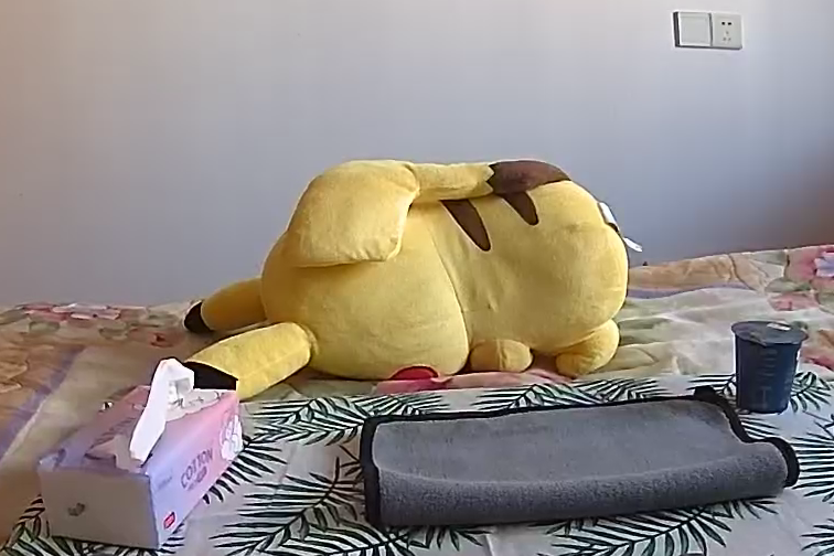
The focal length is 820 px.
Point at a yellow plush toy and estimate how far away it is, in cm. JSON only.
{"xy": [440, 281], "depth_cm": 79.9}
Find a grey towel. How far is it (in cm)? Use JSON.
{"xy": [567, 463], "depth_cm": 55.0}
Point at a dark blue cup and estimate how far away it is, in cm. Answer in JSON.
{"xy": [766, 364], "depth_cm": 62.5}
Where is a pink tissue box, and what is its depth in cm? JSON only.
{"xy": [156, 470], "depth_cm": 47.3}
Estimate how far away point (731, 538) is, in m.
0.457
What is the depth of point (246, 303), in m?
0.922
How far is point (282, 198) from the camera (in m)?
1.773
